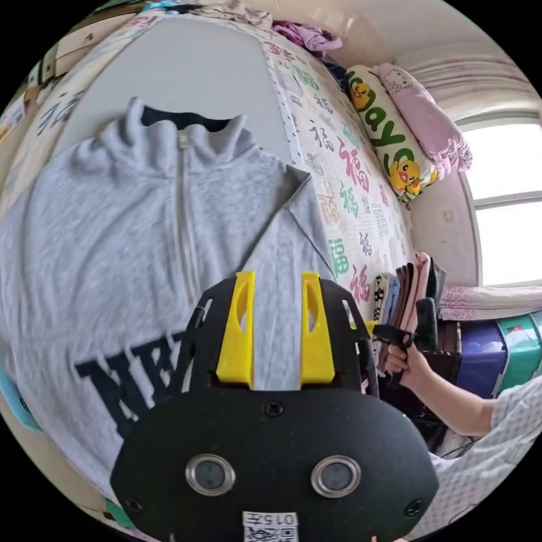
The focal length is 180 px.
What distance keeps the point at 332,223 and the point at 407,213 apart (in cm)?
114.5

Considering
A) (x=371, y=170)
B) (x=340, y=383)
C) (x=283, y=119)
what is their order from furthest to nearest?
(x=371, y=170) > (x=283, y=119) > (x=340, y=383)

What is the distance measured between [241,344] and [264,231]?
0.735 feet

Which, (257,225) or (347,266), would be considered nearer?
(257,225)

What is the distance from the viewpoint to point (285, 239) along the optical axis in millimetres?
300

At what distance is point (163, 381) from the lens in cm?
16.7

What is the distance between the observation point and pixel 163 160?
18.3cm

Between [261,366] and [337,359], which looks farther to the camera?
[261,366]

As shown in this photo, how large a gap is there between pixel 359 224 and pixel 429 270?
0.292m

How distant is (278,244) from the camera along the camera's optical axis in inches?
11.42

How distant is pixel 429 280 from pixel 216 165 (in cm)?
66.6

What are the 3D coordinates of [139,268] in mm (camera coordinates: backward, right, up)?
(-171, -151, 2)

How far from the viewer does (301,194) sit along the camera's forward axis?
332 millimetres

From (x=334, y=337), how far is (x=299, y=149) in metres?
0.438

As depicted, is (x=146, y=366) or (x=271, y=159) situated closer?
(x=146, y=366)

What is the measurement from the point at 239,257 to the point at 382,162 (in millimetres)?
1033

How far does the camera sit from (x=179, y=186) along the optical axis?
0.201 meters

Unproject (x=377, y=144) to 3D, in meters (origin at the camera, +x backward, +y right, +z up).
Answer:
(-0.734, 0.593, 0.712)

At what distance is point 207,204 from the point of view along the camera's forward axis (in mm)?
224

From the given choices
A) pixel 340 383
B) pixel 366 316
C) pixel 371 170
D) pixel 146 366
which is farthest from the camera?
pixel 371 170

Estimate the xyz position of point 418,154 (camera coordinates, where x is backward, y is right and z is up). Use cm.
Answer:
(-58.3, 74.4, 59.4)

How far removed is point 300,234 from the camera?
0.325 metres

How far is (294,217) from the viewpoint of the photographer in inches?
12.56
